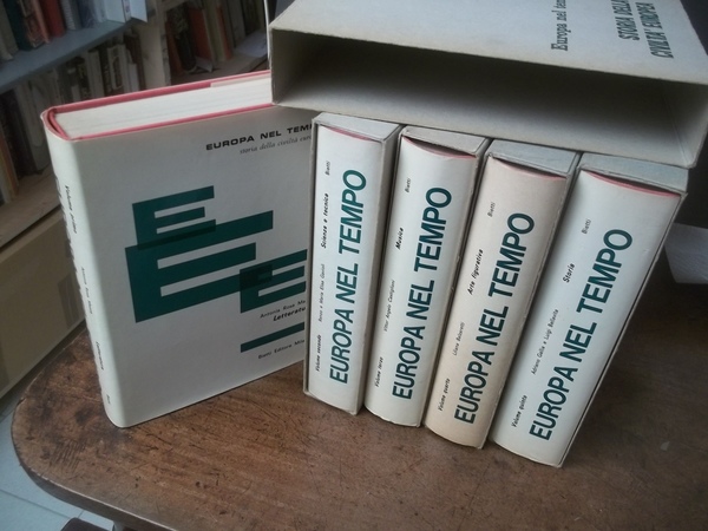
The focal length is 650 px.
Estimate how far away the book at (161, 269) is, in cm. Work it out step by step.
Opposite edges: (165, 87), (230, 389)
Actual size ≈ 20.7 cm
Size in the image = √((230 − 165)² + (389 − 87)²) = 309 px
Distance from the camera = focal length × actual size ÷ size in the image = 650 × 20.7 ÷ 309 = 43.5 cm
